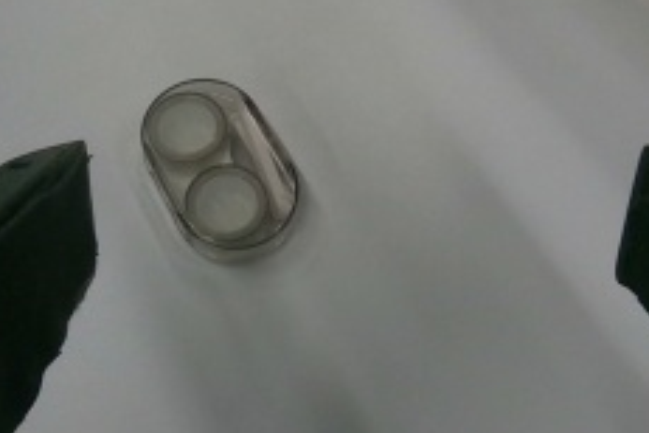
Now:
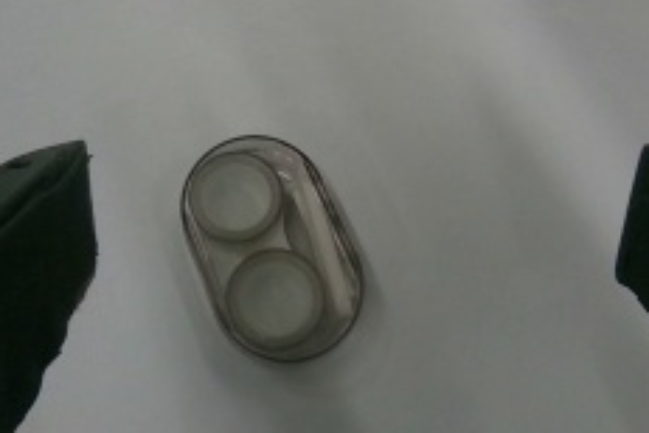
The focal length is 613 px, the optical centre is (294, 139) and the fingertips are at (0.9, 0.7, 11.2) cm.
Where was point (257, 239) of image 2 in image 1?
[207, 159]
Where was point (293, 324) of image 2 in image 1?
[242, 222]
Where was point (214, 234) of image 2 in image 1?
[170, 157]
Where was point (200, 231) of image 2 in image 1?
[158, 156]
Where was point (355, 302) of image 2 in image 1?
[292, 202]
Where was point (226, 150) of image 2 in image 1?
[176, 92]
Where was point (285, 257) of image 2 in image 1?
[231, 170]
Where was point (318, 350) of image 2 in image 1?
[264, 237]
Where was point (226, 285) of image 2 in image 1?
[183, 195]
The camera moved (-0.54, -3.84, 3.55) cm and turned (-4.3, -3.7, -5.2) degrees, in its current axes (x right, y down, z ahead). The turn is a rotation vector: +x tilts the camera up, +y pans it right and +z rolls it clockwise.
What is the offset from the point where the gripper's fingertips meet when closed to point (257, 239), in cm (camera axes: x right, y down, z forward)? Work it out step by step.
Same point in image 1: (207, 159)
Lens distortion: small
With the camera's turn undone = (207, 159) rotated by (4.3, 3.7, 5.2) degrees = (248, 107)
Parallax in y = 107 − 239 = -132 px
Pixels from centre = 107 − 139 = -32 px
Depth = (focal length × move down − pixels from centre × move ahead) ÷ parallax = (613 × (-3.84) − (-32) × 3.55) ÷ (-132) = (-2353.92 − (-113.6)) ÷ (-132) = -2240.32 ÷ (-132) = 17.0 cm
Right of the camera = (x − centre x) × depth ÷ focal length = (257 − 294) × 17.0 ÷ 613 = -1.0 cm
Down from the camera = (y − centre y) × depth ÷ focal length = (239 − 139) × 17.0 ÷ 613 = 2.8 cm
Offset = (right, down, depth) − fingertips = (-1.0, 2.8, 17.0) − (0.9, 0.7, 11.2) = (-1.9, 2.1, 5.8) cm
Would the fingertips close on that exact spot? no
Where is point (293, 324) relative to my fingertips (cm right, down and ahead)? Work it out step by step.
Same point in image 1: (242, 222)
Lens distortion: small
With the camera's turn undone = (242, 222) rotated by (4.3, 3.7, 5.2) degrees = (277, 172)
Parallax in y = 172 − 324 = -152 px
Pixels from centre = 172 − 139 = 33 px
Depth = (focal length × move down − pixels from centre × move ahead) ÷ parallax = (613 × (-3.84) − 33 × 3.55) ÷ (-152) = (-2353.92 − 117.15) ÷ (-152) = -2471.07 ÷ (-152) = 16.3 cm
Right of the camera = (x − centre x) × depth ÷ focal length = (293 − 294) × 16.3 ÷ 613 = 0.0 cm
Down from the camera = (y − centre y) × depth ÷ focal length = (324 − 139) × 16.3 ÷ 613 = 4.9 cm
Offset = (right, down, depth) − fingertips = (0.0, 4.9, 16.3) − (0.9, 0.7, 11.2) = (-0.9, 4.2, 5.1) cm
Would the fingertips close on that exact spot? no
